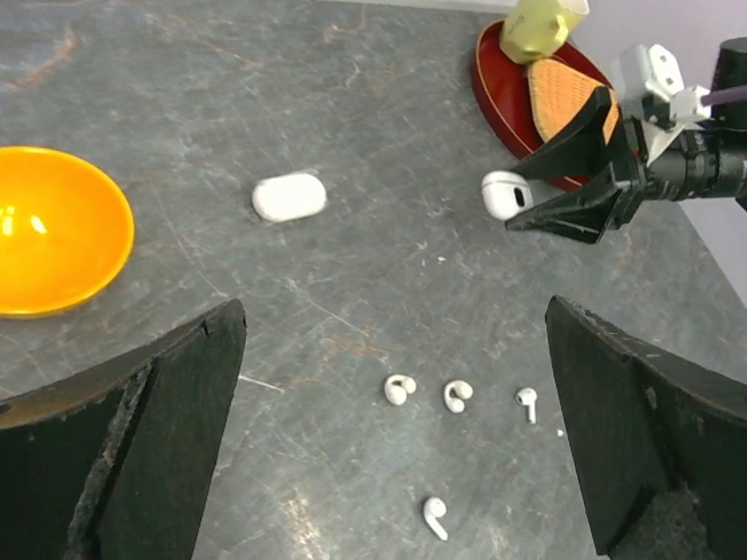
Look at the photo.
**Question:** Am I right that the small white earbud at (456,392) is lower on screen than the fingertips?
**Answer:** yes

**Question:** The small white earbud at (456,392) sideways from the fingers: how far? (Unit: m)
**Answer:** right: 0.051 m

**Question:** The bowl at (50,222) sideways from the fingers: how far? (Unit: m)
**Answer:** left: 0.233 m

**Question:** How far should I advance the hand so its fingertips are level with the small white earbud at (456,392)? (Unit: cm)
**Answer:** roughly 11.2 cm

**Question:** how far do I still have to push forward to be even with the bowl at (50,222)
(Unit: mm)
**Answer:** roughly 151 mm

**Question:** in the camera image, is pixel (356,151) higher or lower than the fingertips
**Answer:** higher

